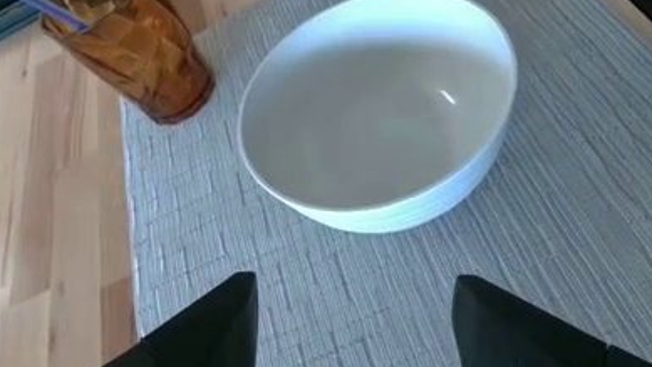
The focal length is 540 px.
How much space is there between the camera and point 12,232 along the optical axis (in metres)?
0.445

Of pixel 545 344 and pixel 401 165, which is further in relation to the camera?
pixel 401 165

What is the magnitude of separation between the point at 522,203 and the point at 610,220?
4.5 centimetres

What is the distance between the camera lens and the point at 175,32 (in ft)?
1.305

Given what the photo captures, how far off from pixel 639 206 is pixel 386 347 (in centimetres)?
15.1

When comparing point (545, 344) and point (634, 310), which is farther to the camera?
point (634, 310)

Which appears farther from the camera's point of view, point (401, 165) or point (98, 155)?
point (98, 155)

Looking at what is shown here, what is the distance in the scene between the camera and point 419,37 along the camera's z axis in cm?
33.6

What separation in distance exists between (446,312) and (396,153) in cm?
11.1

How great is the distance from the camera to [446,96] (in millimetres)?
359

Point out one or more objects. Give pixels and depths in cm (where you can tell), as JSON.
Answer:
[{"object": "amber glass", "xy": [138, 39]}, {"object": "white bowl", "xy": [381, 103], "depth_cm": 37.9}]

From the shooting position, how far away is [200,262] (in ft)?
1.184

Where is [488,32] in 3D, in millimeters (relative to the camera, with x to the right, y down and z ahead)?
(86, -80, 293)

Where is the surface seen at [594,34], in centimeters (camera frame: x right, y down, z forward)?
(17.1, -9.5, 35.3)

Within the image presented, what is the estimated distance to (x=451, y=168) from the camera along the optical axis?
333 millimetres

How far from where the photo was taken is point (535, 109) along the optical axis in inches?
13.28

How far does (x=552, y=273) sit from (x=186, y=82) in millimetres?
293

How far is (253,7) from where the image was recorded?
0.494 meters
